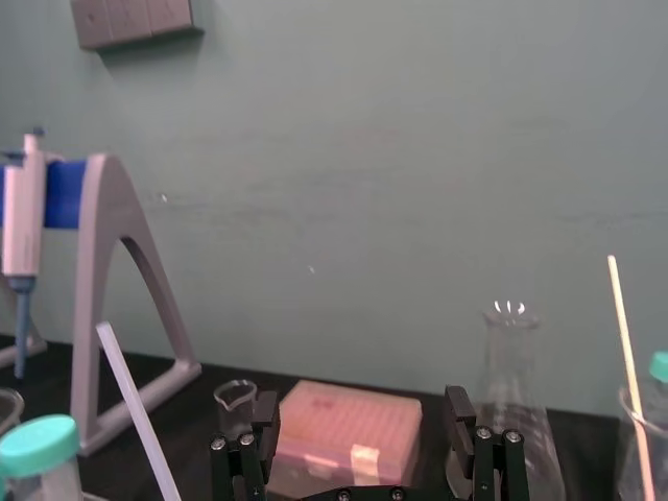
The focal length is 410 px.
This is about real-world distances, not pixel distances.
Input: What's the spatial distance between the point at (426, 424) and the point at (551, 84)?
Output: 47.9 centimetres
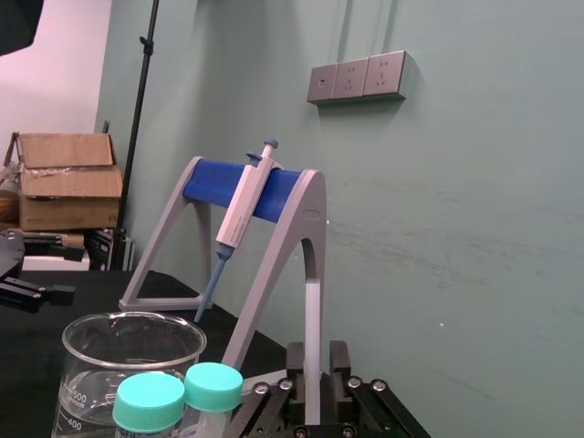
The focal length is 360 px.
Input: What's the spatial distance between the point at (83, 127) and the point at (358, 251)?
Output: 223.6 centimetres
